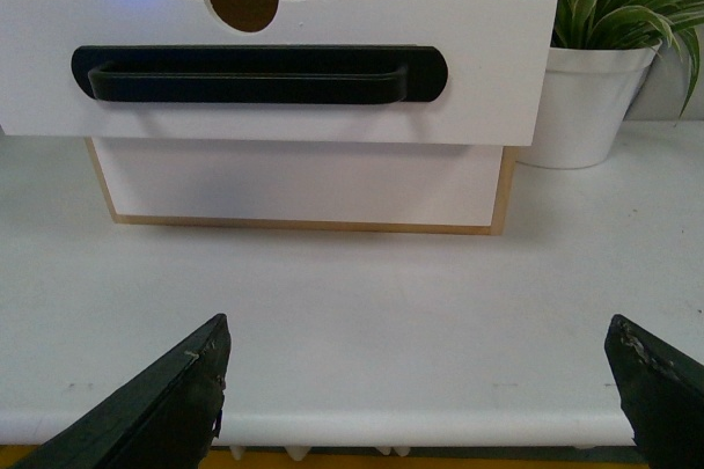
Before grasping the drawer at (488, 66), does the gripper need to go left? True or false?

false

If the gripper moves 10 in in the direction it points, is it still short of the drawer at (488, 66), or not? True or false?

false

